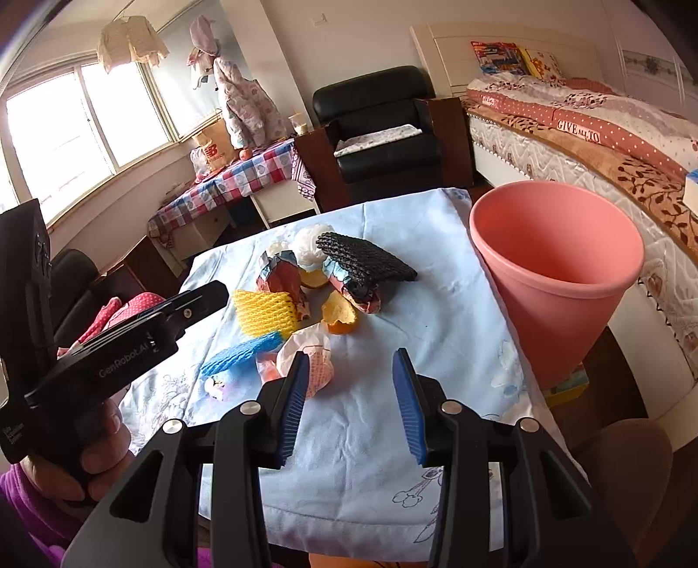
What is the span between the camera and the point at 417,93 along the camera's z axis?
144.4 cm

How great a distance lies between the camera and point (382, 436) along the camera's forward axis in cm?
17.6

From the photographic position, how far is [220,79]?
1.243 meters

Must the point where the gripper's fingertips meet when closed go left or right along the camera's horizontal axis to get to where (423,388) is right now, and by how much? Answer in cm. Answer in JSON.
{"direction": "right", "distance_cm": 2.6}

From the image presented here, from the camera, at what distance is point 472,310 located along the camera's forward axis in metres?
0.228

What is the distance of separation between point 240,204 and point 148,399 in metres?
2.050

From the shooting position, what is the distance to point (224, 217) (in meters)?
2.012

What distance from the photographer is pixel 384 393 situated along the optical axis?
0.668 feet

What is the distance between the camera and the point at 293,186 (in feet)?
4.928

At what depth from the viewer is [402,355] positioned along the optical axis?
117 mm

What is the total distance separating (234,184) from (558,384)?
173.7 centimetres

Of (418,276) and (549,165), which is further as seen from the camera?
(549,165)

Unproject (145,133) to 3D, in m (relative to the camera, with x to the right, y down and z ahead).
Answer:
(-1.820, -1.369, 1.552)

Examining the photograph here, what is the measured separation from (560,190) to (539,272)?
0.139m

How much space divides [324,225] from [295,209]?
4.533 ft

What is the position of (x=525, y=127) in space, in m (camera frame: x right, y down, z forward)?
(0.596, -0.546, 0.649)

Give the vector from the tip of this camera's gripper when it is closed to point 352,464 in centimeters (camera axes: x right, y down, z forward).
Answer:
(0.0, 9.1, 3.6)

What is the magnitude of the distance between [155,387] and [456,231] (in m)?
0.458

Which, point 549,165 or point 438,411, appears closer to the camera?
point 438,411

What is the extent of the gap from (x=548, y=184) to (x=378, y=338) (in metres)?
0.322

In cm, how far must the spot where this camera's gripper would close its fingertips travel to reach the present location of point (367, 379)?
9.9

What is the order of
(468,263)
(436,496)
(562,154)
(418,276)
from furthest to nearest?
(562,154), (418,276), (468,263), (436,496)

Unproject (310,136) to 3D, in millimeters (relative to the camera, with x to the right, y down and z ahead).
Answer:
(-209, -794, 1247)

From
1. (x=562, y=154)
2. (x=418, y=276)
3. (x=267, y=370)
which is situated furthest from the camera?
(x=562, y=154)

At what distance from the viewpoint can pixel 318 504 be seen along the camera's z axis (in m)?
0.144

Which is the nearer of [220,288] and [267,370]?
[220,288]

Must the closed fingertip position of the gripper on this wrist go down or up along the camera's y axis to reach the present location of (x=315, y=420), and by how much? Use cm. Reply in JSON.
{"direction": "down", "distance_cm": 7.2}
